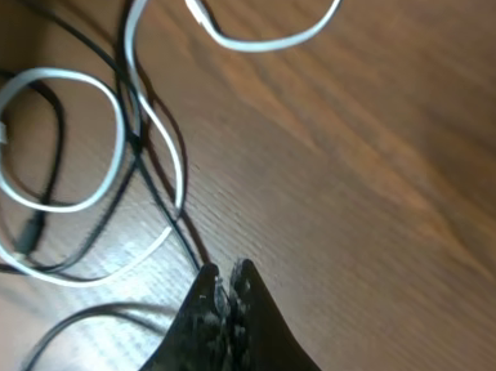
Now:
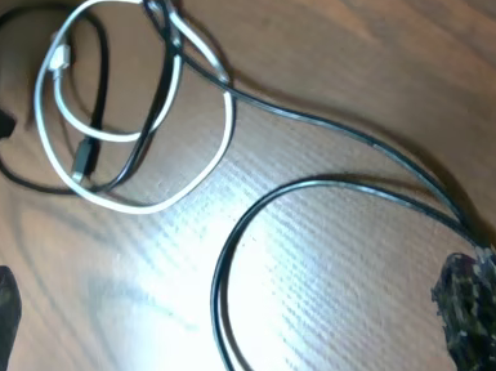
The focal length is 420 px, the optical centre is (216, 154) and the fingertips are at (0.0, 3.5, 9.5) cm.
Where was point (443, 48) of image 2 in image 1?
[372, 163]
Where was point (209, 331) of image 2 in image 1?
out of view
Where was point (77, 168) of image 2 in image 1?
[20, 243]
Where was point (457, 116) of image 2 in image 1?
[382, 221]
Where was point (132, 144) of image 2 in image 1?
[82, 222]
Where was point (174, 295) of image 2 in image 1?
out of view
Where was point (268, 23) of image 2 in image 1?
[225, 121]
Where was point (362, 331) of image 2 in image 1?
out of view
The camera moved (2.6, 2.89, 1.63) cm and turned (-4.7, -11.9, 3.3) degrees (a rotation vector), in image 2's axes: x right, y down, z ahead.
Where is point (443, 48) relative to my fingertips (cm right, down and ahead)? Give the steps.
Match in image 1: (372, 163)
Lens distortion: small
With the camera's turn undone = (372, 163) rotated by (4.7, 11.9, -3.3) degrees = (481, 115)
Disparity in y = 115 - 48 = 67 px
Pixels from centre = 115 - 154 = -39 px
Depth = (focal length × move down - pixels from centre × move ahead) / disparity = (420 × 2.89 - (-39) × 1.63) / 67 = (1213.8 - (-63.57)) / 67 = 1277.37 / 67 = 19.1 cm
Right of the camera = (x - centre x) × depth / focal length = (443 - 216) × 19.1 / 420 = 10.3 cm
Down from the camera = (y - centre y) × depth / focal length = (48 - 154) × 19.1 / 420 = -4.8 cm
Offset = (right, down, depth) - fingertips = (10.3, -4.8, 19.1) - (0.0, 3.5, 9.5) = (10.3, -8.3, 9.6) cm
Between the fingers? no
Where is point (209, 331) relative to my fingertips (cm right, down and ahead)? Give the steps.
Match in image 1: out of view, so can't triangulate
Depth ≈ 23.9 cm
Right of the camera = (x - centre x) × depth / focal length = (209 - 216) × 23.9 / 420 = -0.4 cm
Down from the camera = (y - centre y) × depth / focal length = (331 - 154) × 23.9 / 420 = 10.1 cm
Offset = (right, down, depth) - fingertips = (-0.4, 10.1, 23.9) - (0.0, 3.5, 9.5) = (-0.4, 6.6, 14.4) cm
Between the fingers? no
